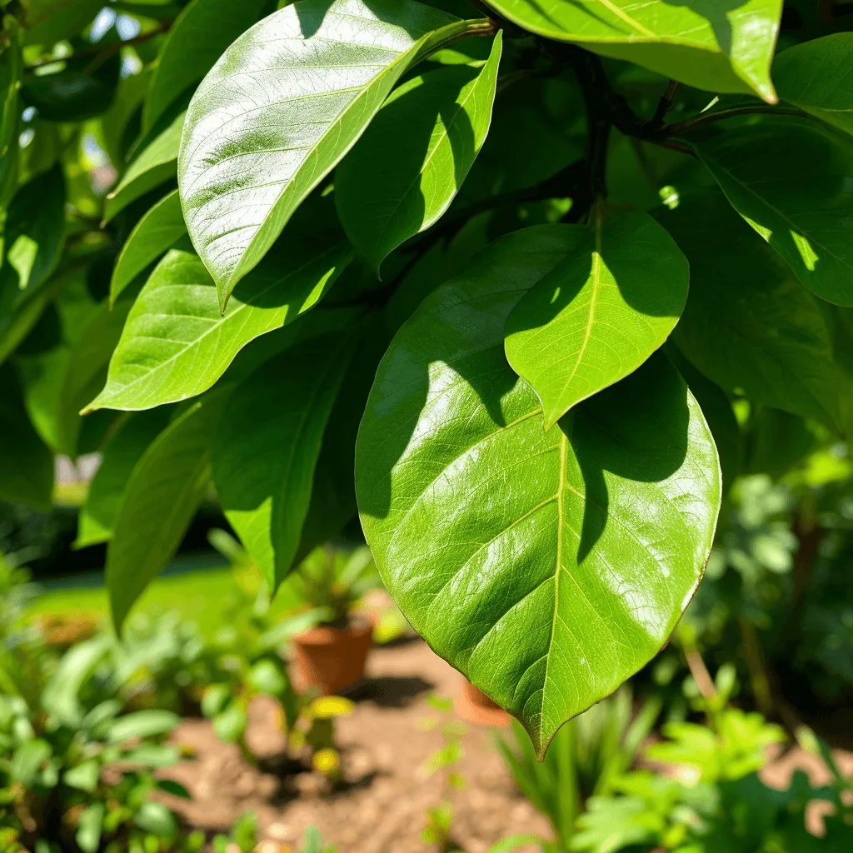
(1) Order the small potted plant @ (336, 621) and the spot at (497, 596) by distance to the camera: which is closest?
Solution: The spot at (497, 596).
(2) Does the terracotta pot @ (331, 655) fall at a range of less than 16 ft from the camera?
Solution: Yes.
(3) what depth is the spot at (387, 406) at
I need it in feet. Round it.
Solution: 4 ft.
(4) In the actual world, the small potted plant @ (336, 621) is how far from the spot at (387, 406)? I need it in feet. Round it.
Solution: 7 ft.
